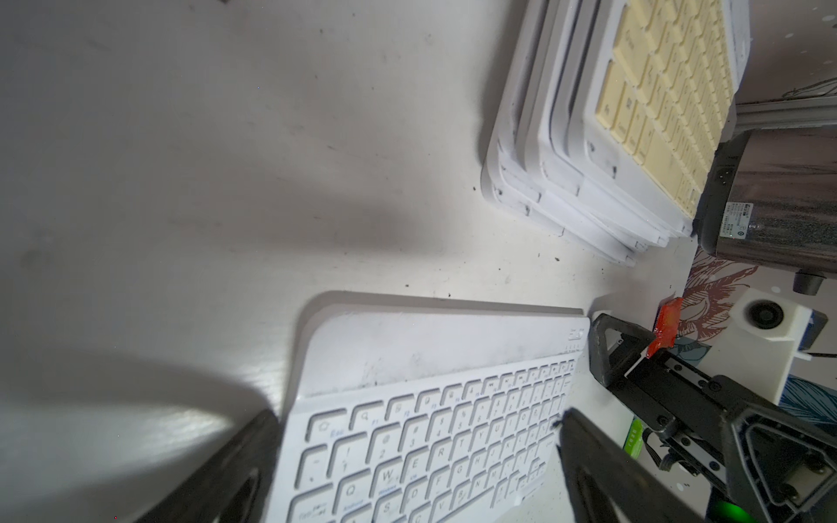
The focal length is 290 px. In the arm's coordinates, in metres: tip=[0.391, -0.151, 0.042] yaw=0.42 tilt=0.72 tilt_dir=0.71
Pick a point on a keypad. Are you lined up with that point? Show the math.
Keypad: at (430, 408)
Where the gripper would land, going straight down: (375, 381)
Offset right in the image ≈ 0.027 m
Offset up in the image ≈ -0.026 m
Image right, in the arm's axes = (cos(yaw), sin(yaw)) = (cos(0.42), sin(0.42)) = (0.913, 0.408)
Image up, in the arm's axes = (-sin(yaw), cos(yaw)) = (-0.408, 0.913)
Move = offset right × image right + offset up × image up = 0.027 × (0.913, 0.408) + (-0.026) × (-0.408, 0.913) = (0.035, -0.013) m
Target = tip + move = (0.391, -0.151) + (0.035, -0.013) = (0.426, -0.164) m
Length of the move = √(0.035² + (-0.013)²) = 0.037 m
Lined up (within 0.02 m)? 0.037 ≥ 0.02, so no
